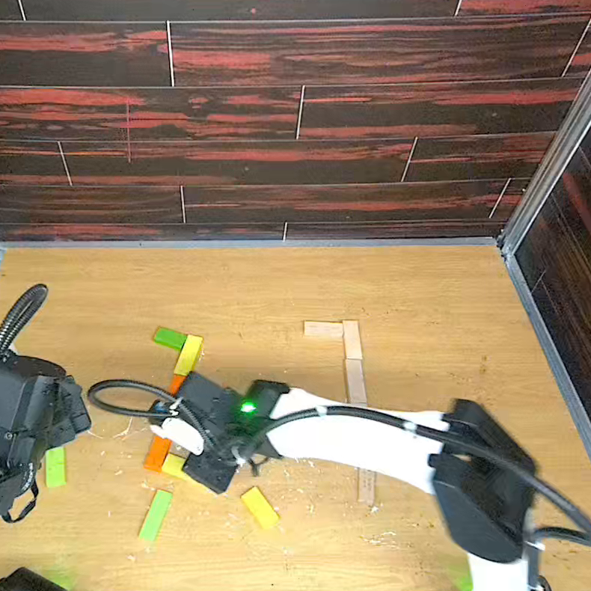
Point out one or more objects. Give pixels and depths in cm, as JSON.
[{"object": "short green block", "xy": [166, 337], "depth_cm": 106.8}, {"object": "natural wood block lying crosswise", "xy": [312, 329], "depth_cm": 106.3}]
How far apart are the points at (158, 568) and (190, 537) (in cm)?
6.3
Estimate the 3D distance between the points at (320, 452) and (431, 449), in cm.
11.1
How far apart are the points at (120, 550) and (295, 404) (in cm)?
42.3
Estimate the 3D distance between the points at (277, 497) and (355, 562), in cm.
14.5
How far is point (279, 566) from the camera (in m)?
0.808
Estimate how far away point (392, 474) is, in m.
0.535
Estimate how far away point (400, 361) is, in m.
1.029
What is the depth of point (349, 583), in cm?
79.5
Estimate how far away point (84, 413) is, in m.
0.638
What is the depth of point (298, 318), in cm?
108.6
